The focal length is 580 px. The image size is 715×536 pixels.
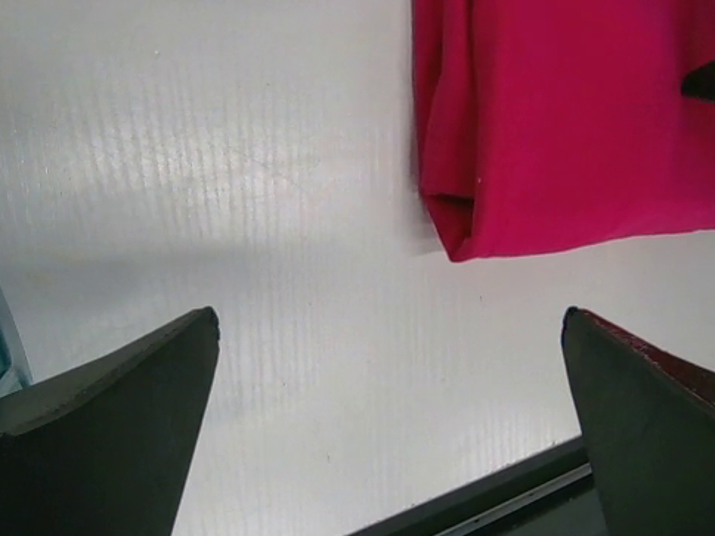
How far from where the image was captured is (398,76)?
0.245 meters

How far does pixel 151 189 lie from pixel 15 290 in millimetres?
52

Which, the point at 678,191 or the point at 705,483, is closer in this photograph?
the point at 705,483

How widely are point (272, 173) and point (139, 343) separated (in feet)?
0.383

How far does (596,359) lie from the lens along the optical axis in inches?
4.81

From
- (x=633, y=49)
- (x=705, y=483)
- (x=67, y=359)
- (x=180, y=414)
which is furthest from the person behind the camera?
(x=633, y=49)

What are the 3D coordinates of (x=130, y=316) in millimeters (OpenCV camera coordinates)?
(-79, 17, 207)

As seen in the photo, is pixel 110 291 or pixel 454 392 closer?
pixel 110 291

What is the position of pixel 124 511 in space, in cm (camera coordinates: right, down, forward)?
(-4.0, 4.2, 10.2)

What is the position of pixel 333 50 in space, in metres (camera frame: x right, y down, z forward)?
(-0.010, -0.086, 0.229)

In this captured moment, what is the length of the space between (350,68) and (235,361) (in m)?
0.125

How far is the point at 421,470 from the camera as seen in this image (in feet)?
0.941

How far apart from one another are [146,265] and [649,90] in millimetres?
252

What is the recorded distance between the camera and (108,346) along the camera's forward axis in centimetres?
20.5

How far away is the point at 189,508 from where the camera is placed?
22.9 centimetres

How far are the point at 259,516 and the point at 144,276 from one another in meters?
0.112

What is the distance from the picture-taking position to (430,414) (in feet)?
0.931

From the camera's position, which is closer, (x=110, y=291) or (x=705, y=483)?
(x=705, y=483)

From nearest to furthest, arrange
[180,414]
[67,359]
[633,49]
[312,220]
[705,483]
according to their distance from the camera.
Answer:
[705,483]
[180,414]
[67,359]
[312,220]
[633,49]

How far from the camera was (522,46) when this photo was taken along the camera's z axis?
0.790 feet

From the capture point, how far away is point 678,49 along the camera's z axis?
0.977ft

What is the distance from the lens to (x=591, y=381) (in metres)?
0.126

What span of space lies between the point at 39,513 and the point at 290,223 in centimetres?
16.1
